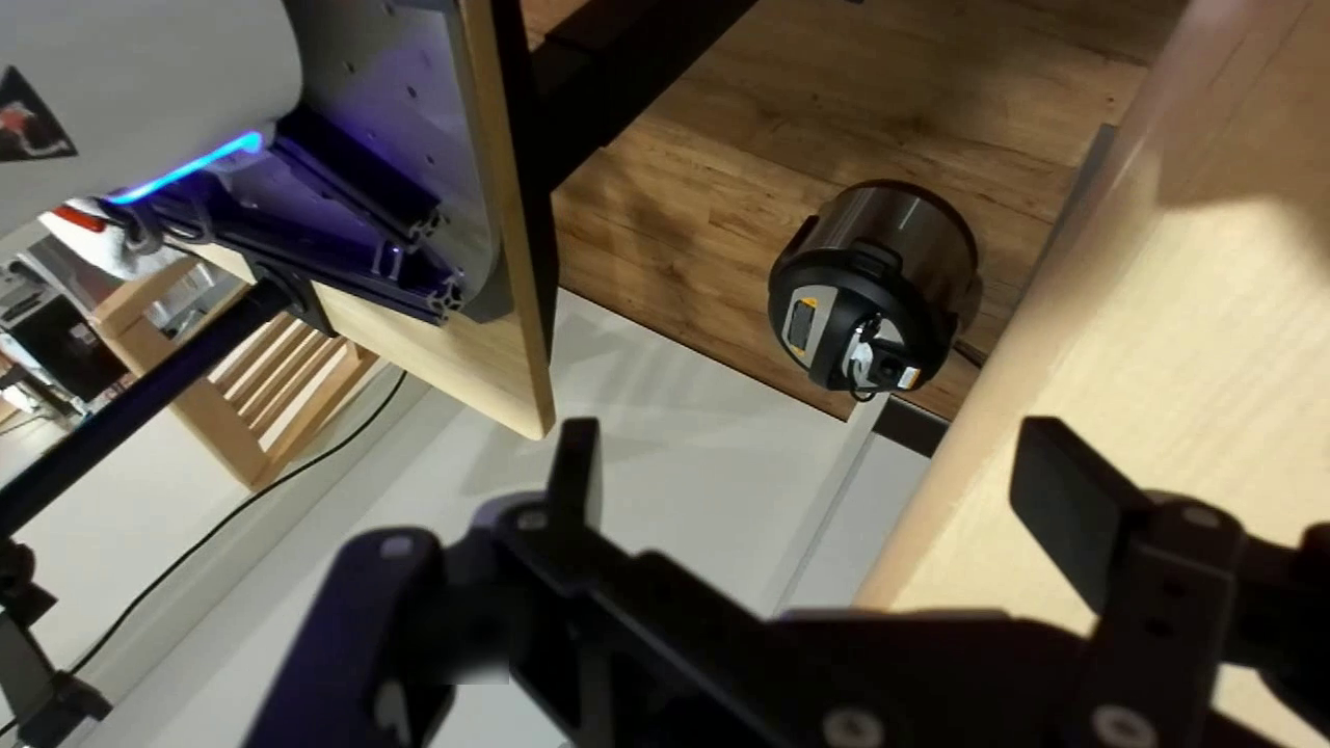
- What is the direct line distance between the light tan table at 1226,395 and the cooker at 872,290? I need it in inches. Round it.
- Around 33 inches.
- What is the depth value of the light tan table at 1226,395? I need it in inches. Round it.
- Around 12 inches.
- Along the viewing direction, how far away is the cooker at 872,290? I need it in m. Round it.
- Around 1.12 metres.
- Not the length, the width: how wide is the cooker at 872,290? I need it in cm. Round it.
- Around 30 centimetres.
